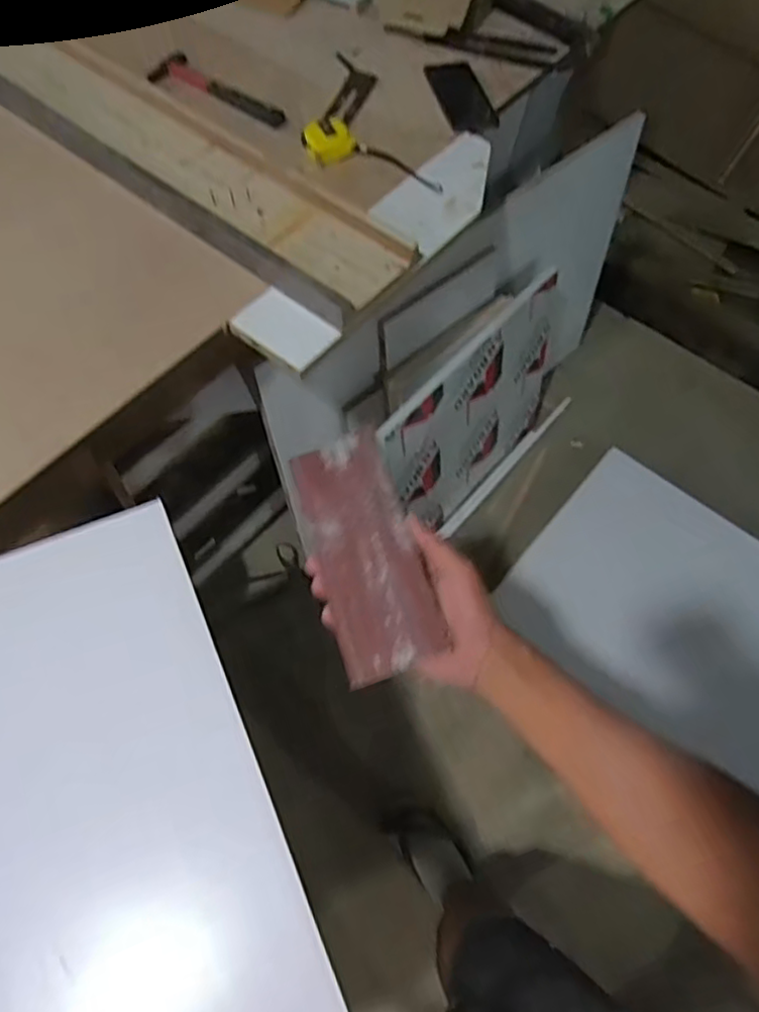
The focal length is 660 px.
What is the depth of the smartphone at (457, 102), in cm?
109.0
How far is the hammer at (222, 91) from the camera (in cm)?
105.1
